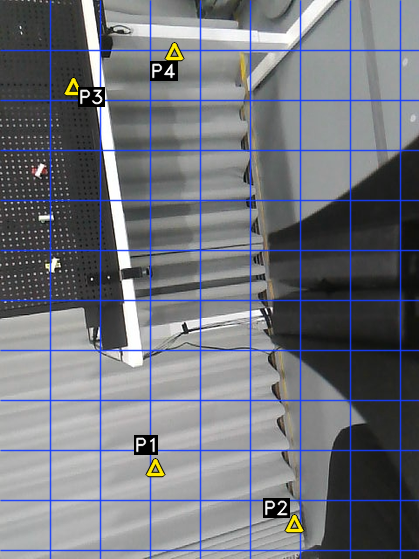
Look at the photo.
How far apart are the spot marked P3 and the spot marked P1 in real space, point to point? The distance is about 1.55 m.
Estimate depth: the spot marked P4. Close to 2.01 m.
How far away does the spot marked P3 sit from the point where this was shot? Depth: 1.18 m.
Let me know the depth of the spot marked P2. The spot marked P2 sits about 2.05 m away.
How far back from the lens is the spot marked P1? It's roughly 1.93 m from the lens.
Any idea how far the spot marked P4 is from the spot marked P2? I'd say 2.28 m.
